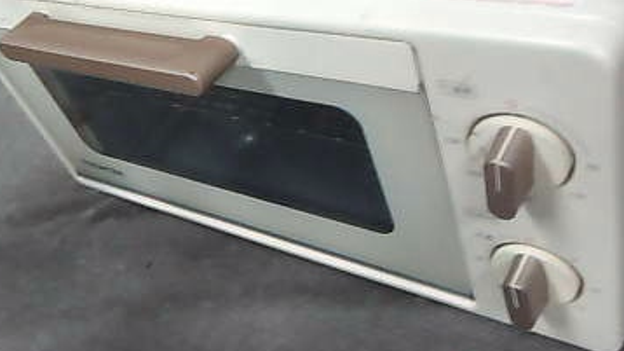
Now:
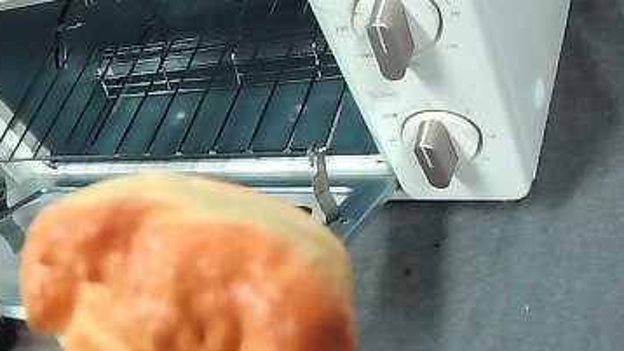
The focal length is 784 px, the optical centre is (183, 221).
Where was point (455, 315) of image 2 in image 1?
out of view
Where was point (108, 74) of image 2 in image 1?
hidden
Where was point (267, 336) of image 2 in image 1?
moved
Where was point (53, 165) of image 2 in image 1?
[105, 160]
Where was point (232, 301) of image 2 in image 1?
moved
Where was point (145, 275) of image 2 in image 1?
moved
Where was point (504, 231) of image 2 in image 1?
out of view
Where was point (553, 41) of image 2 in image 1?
out of view
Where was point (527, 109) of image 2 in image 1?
out of view
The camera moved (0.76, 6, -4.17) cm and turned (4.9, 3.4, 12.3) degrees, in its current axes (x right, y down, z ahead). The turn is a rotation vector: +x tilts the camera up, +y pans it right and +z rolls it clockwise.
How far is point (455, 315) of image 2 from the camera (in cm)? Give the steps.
Match in image 1: out of view, so can't triangulate
Depth ~ 40.3 cm
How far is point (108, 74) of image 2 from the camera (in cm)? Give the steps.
Match in image 1: hidden, so can't triangulate
Depth ~ 62.2 cm
